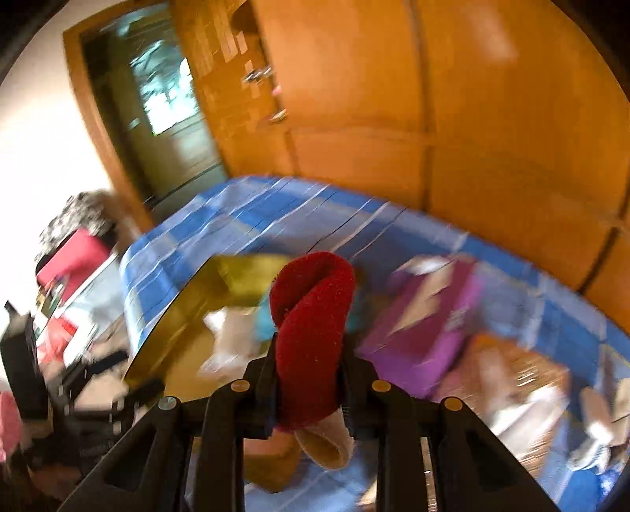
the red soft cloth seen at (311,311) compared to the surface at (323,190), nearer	red soft cloth seen at (311,311)
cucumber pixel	Not found.
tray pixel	(189,315)
